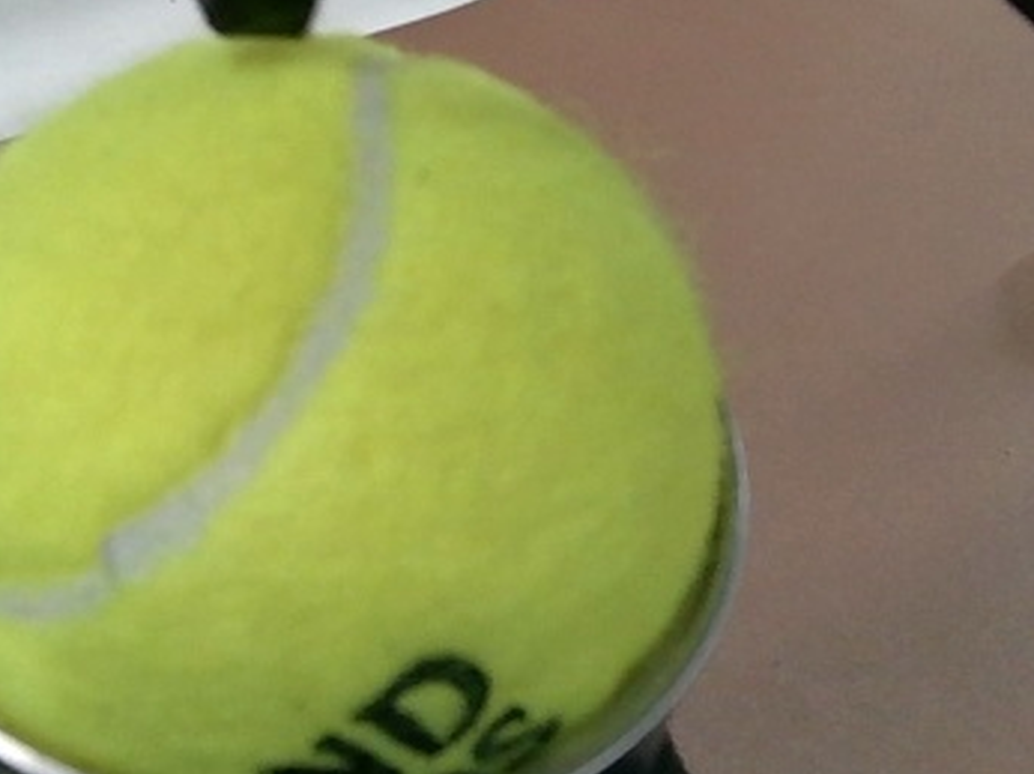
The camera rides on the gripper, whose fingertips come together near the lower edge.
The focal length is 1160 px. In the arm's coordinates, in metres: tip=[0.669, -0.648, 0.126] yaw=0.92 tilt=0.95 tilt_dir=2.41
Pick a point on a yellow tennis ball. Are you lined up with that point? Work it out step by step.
Yellow tennis ball: at (303, 428)
Spot straight below the gripper: (310, 752)
Gap right in the image ≈ -0.005 m
Gap up in the image ≈ -0.026 m (as if seen from straight overhead; perspective puts the point's pixel above the landing spot)
Image right, in the arm's axes = (cos(yaw), sin(yaw)) = (cos(0.92), sin(0.92)) = (0.606, 0.796)
Image up, in the arm's axes = (-sin(yaw), cos(yaw)) = (-0.796, 0.606)
Move = gap right × image right + gap up × image up = -0.005 × (0.606, 0.796) + (-0.026) × (-0.796, 0.606) = (0.018, -0.020) m
New position = tip + move = (0.669, -0.648) + (0.018, -0.020) = (0.687, -0.668) m
Distance to move = √(0.018² + (-0.020)²) = 0.027 m
Lined up (within 0.02 m)? 0.027 ≥ 0.02, so no
